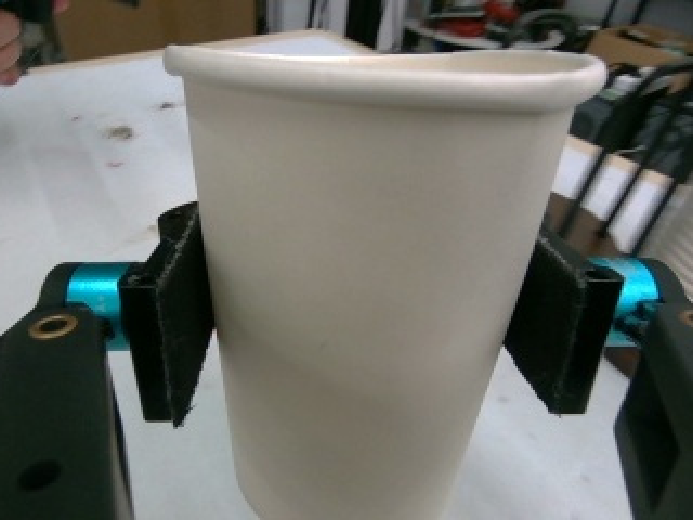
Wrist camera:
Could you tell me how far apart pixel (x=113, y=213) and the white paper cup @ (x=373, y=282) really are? Approx. 28.3 cm.
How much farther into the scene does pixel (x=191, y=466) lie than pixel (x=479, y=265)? Approx. 11.1 cm.
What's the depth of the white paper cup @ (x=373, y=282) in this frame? Approx. 6.6 cm.
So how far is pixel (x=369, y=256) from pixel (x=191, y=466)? Approx. 15.6 cm.
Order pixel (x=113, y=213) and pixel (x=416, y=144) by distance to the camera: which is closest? Pixel (x=416, y=144).
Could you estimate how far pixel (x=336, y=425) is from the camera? Approx. 8.2 cm.
